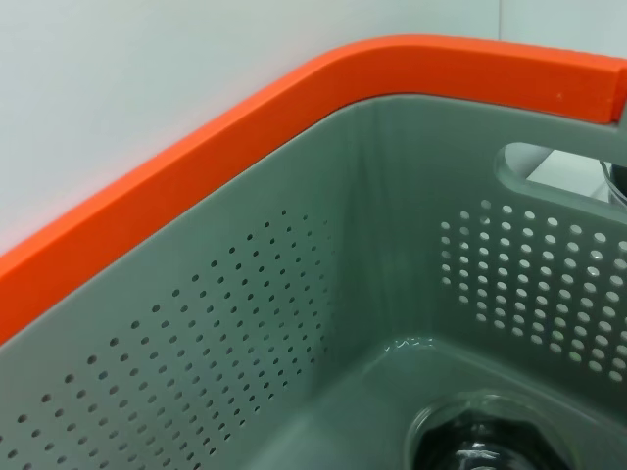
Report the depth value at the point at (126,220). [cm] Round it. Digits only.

21

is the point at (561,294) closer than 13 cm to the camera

no

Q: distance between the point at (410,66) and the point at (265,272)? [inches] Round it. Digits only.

4

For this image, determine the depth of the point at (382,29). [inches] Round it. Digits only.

11

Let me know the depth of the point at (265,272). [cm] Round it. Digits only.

27

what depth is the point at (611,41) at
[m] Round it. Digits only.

0.48

